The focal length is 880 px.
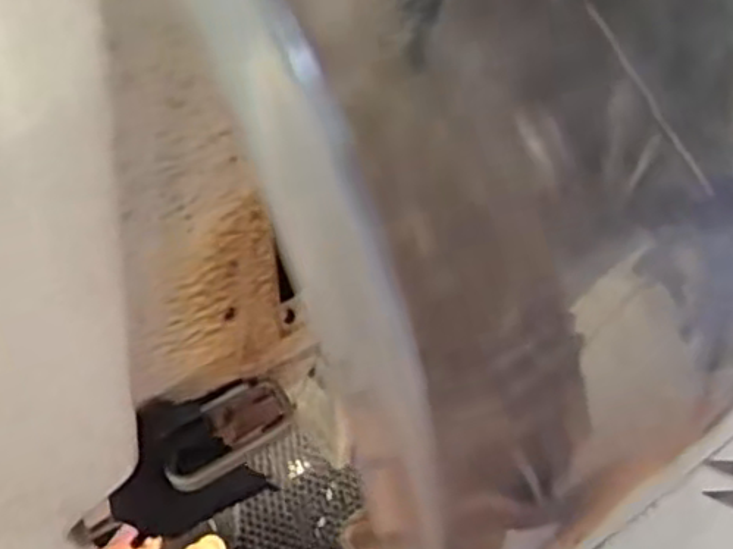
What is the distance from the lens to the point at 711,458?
1.506ft

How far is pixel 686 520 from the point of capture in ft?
1.44

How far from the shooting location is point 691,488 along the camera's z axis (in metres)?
0.45

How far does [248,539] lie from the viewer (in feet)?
0.82

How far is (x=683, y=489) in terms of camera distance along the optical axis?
447 millimetres

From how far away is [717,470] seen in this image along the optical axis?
1.492ft

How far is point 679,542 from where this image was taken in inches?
17.00

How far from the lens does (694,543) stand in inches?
17.04
